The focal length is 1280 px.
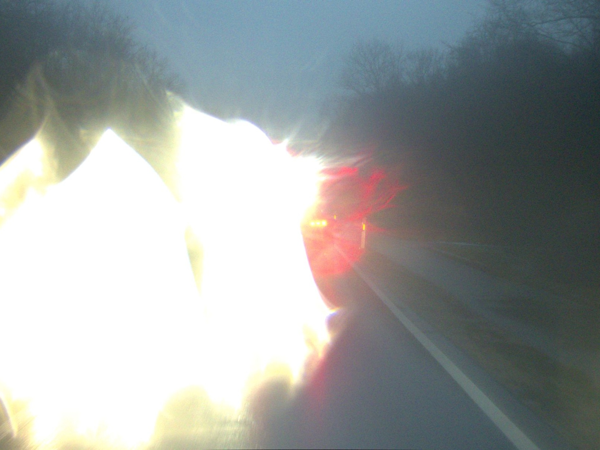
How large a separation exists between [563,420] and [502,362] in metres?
3.96

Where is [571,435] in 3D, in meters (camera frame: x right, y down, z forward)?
(1.88, 1.45, 8.88)

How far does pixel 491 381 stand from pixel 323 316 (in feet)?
43.4

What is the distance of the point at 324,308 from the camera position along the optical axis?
23.8 metres

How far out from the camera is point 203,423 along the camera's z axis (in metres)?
8.92

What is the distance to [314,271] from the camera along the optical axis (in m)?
23.8

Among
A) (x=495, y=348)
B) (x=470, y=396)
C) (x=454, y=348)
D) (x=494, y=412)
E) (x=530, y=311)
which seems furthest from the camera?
(x=495, y=348)

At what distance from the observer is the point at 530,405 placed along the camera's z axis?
10291 millimetres

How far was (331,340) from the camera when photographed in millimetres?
23745

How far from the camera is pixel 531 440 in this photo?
8424 millimetres

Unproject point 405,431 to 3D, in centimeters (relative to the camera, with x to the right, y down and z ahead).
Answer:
(72, 140, 877)

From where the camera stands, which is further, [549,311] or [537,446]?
[549,311]

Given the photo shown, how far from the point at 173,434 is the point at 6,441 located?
106cm

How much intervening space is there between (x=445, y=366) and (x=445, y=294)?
31.9ft

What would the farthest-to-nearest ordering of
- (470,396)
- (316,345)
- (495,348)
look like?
(316,345) → (495,348) → (470,396)

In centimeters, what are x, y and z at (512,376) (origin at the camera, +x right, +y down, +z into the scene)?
(195, 138, 1179)

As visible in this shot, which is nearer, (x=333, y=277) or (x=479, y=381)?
(x=479, y=381)

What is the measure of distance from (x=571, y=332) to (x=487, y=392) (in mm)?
1544

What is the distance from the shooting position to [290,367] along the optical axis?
78.0 ft

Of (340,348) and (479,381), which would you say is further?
(340,348)

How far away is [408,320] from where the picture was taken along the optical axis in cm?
1744

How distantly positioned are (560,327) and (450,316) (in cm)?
939

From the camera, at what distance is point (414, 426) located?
8.95m
